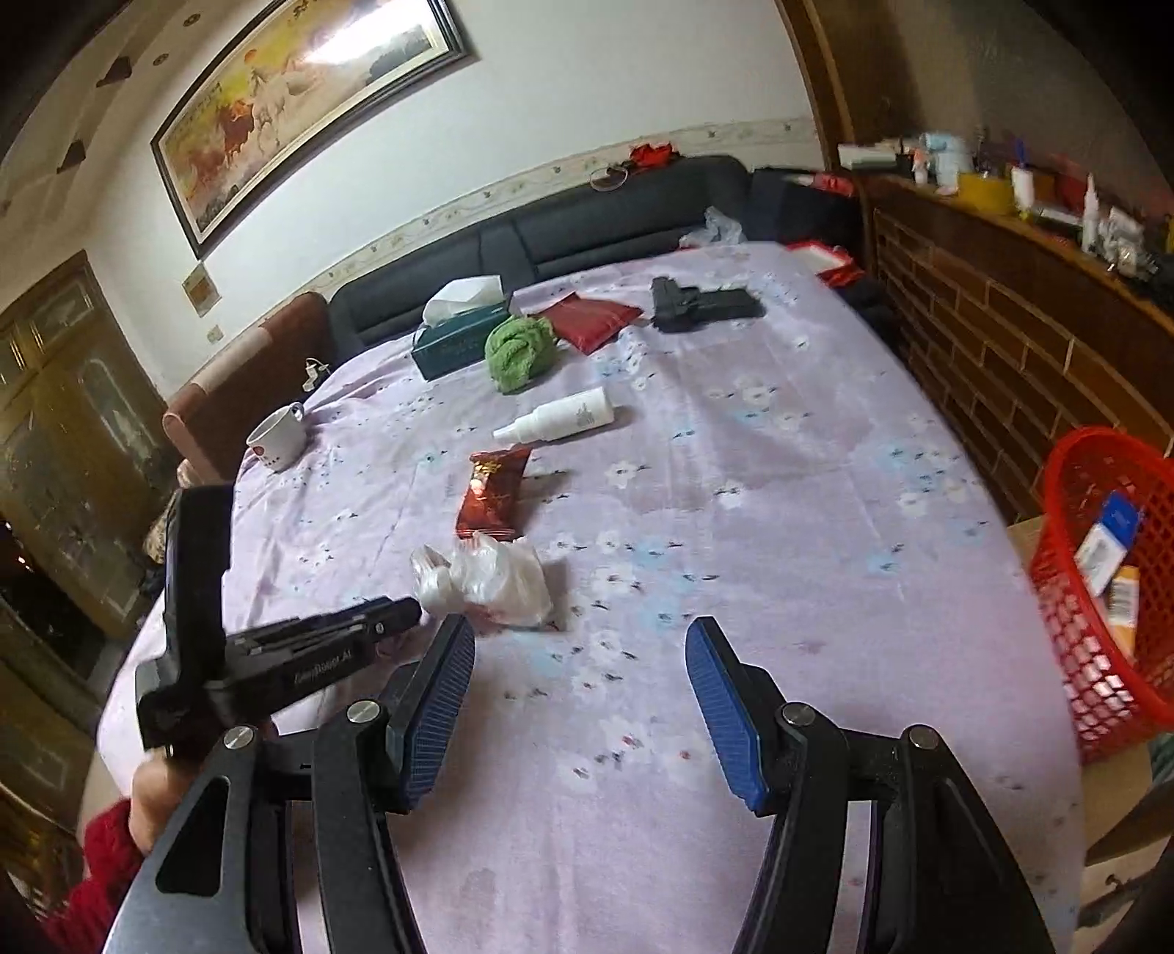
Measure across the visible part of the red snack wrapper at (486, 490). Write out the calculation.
Real span ≈ 3.6 cm
Edges: (467, 488), (519, 496)
Span in the image = sqrt((519 - 467)^2 + (496 - 488)^2) = 53 px
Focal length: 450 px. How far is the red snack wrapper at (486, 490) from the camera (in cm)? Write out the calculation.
Depth = focal length * real span / span in the image = 450 * 3.6 / 53 = 30.6 cm
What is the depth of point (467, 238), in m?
1.44
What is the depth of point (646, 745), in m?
0.18
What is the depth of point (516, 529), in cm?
30.6
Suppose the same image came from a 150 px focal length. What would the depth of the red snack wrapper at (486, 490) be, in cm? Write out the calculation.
Depth = focal length * real span / span in the image = 150 * 3.6 / 53 = 10.2 cm
